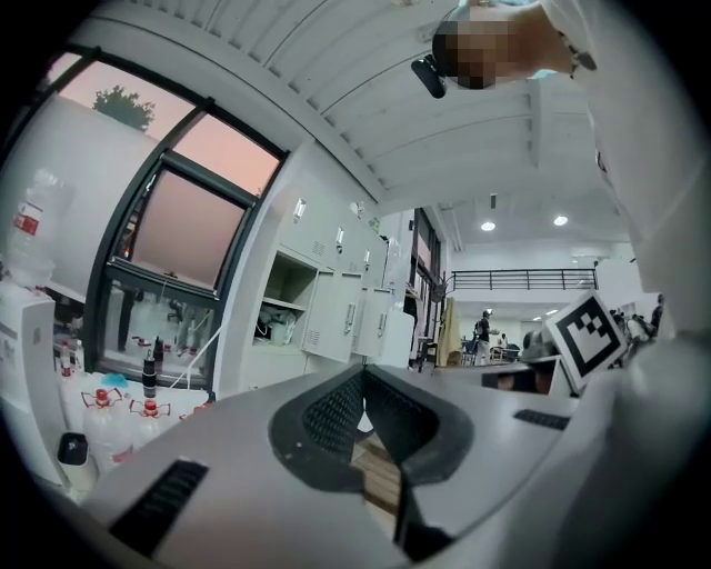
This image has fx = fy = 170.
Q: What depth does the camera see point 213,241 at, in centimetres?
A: 104.4 cm
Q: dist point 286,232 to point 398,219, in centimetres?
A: 238.3 cm
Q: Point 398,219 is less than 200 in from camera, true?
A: yep
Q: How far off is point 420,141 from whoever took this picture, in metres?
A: 1.359 m
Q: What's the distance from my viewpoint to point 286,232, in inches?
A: 28.7 in
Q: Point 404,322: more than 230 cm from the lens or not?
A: nope
